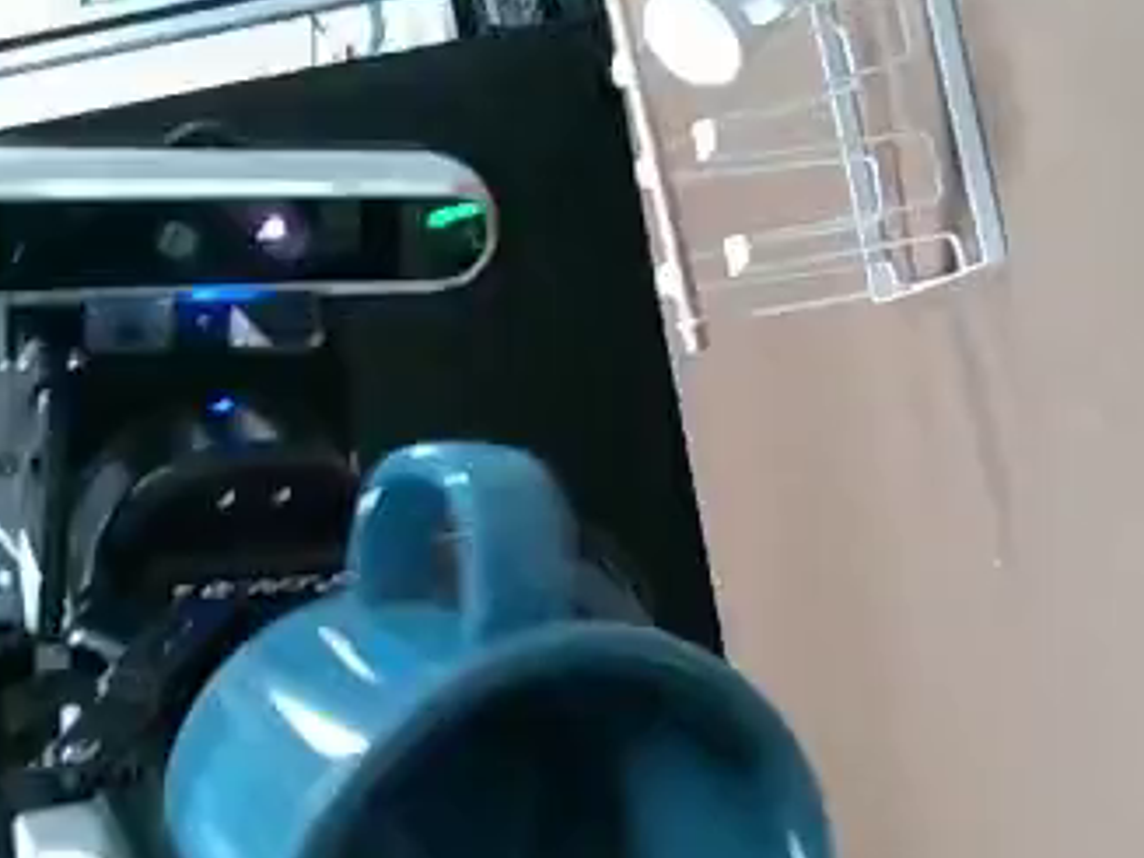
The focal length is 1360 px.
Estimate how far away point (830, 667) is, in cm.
114.2
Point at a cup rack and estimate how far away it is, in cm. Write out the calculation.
Position in the image: (823, 180)
Endpoints: (639, 150), (970, 77)
Apparent size = √((970 - 639)² + (150 - 77)²) = 339 px
Real size ≈ 21.0 cm
Depth = focal length · real size / apparent size = 1360 · 21.0 / 339 = 84.2 cm
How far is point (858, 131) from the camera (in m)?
0.884
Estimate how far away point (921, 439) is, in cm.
91.6
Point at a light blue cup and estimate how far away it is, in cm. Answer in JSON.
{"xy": [523, 817], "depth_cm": 19.4}
